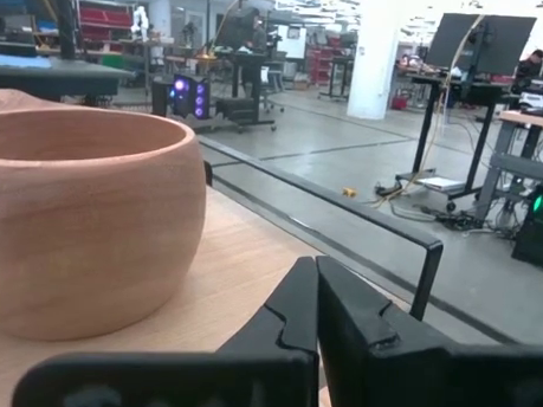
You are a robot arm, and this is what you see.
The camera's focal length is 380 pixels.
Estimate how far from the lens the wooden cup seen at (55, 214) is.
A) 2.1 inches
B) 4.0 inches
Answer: B
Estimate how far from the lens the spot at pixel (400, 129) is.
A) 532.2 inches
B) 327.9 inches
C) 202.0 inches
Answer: C
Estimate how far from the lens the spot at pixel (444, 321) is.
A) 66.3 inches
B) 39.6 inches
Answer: A
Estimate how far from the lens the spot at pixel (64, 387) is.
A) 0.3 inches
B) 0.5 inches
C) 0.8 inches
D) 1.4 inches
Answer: D
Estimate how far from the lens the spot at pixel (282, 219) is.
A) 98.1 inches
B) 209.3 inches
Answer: A
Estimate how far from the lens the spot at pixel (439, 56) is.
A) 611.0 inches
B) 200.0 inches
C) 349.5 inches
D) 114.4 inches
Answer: D
